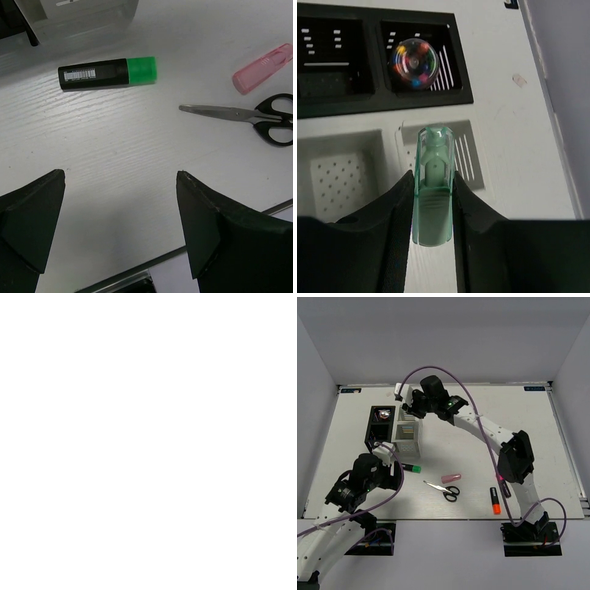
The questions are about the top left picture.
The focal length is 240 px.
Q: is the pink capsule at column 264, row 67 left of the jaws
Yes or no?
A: No
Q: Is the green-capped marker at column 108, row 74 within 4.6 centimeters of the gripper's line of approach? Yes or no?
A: Yes
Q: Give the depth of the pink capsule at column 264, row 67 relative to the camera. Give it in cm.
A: 27.8
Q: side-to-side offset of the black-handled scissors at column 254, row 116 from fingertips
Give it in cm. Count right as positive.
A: 15.7
